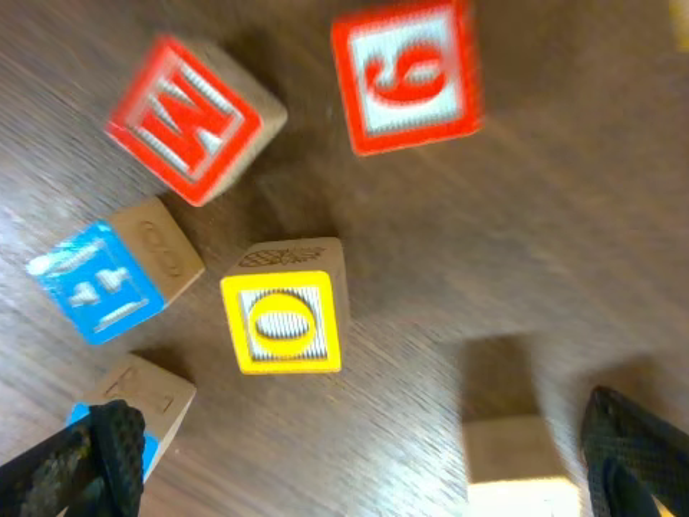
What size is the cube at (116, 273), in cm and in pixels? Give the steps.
Real size ≈ 4.1 cm
Endpoints: (61, 306), (183, 234)
Size in pixels = √((183 - 61)² + (306 - 234)²) = 142 px
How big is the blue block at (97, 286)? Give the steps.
Real size ≈ 2.9 cm
Endpoints: (64, 241), (128, 328)
Size in pixels = √((128 - 64)² + (328 - 241)²) = 108 px
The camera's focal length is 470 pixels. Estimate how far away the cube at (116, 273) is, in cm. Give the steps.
Depth = focal length · real size / size in pixels = 470 · 4.1 / 142 = 13.6 cm
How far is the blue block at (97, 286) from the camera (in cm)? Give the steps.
Depth = focal length · real size / size in pixels = 470 · 2.9 / 108 = 12.6 cm
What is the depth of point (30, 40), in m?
0.14
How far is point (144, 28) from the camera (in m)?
0.14
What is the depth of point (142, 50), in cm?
13.7
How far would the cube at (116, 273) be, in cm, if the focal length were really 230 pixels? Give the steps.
Depth = focal length · real size / size in pixels = 230 · 4.1 / 142 = 6.6 cm
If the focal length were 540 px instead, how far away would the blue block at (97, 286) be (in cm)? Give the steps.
Depth = focal length · real size / size in pixels = 540 · 2.9 / 108 = 14.5 cm
